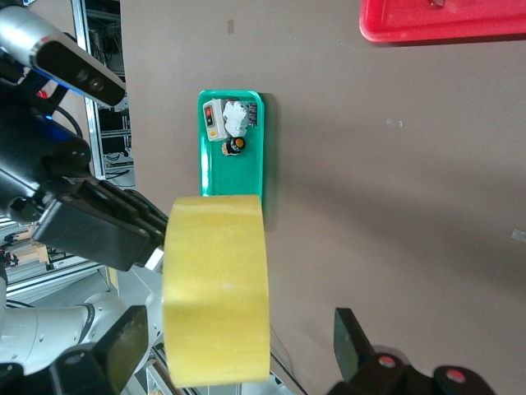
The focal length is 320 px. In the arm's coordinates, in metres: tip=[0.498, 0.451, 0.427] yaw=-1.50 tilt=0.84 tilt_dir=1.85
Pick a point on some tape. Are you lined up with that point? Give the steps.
Tape: pixel (219, 288)
Going straight down, the gripper lands at: (244, 314)
Error right in the picture ≈ -0.003 m
Error up in the picture ≈ 0.019 m
Picture right, in the arm's axes = (cos(yaw), sin(yaw)) = (cos(-1.50), sin(-1.50)) = (0.071, -0.997)
Picture up, in the arm's axes = (-sin(yaw), cos(yaw)) = (0.997, 0.071)
Move = error right × picture right + error up × picture up = -0.003 × (0.071, -0.997) + 0.019 × (0.997, 0.071) = (0.019, 0.004) m
New position = tip + move = (0.498, 0.451) + (0.019, 0.004) = (0.517, 0.455) m
Distance to move = √(0.019² + 0.004²) = 0.019 m
Lined up (within 0.02 m)? 0.019 < 0.02, so yes
